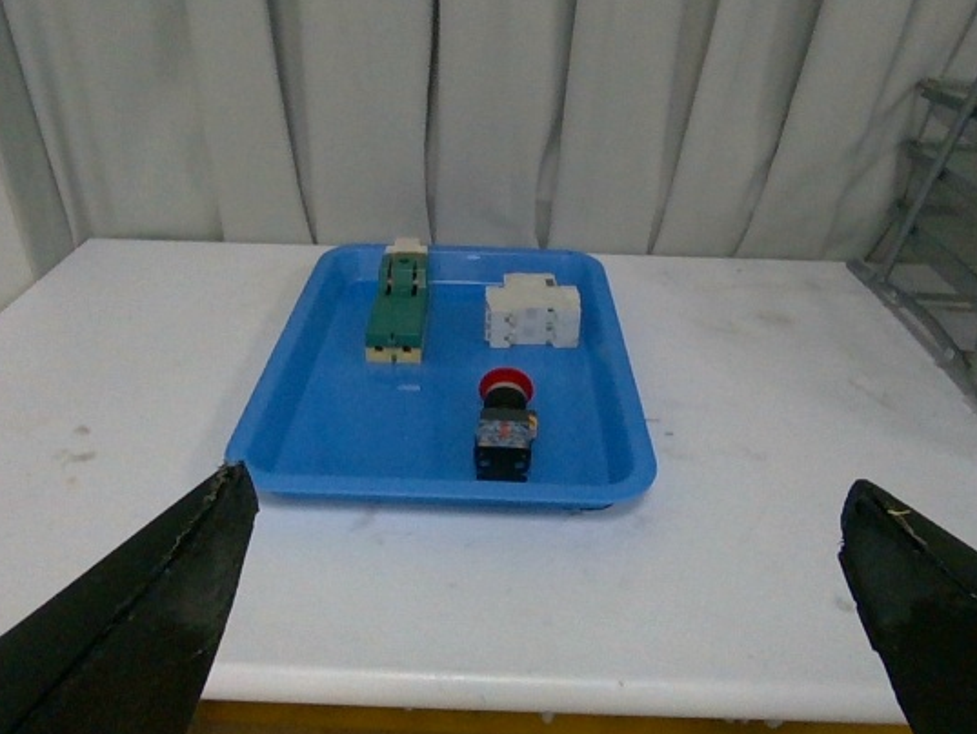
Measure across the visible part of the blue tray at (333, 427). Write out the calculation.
True size ≈ 26.1 cm
Edge pixels: (265, 368), (633, 382)
Size in pixels = √((633 − 265)² + (382 − 368)²) = 368 px
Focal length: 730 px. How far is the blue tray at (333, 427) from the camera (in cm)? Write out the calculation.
Depth = focal length × true size / size in pixels = 730 × 26.1 / 368 = 51.8 cm
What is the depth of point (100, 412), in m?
0.526
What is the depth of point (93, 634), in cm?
6.7
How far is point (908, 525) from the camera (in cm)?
8.7
